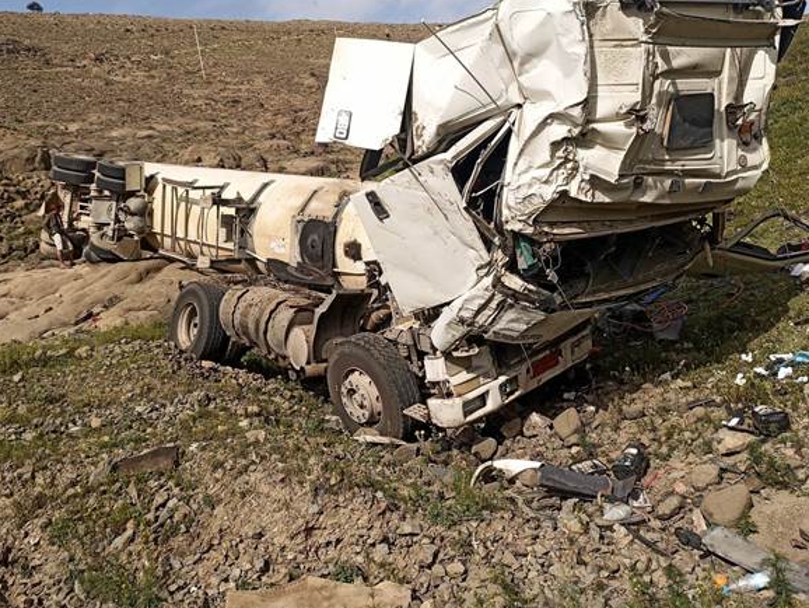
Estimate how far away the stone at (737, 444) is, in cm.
468.4
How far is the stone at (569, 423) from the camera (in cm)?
532.4
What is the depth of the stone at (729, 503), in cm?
407.8
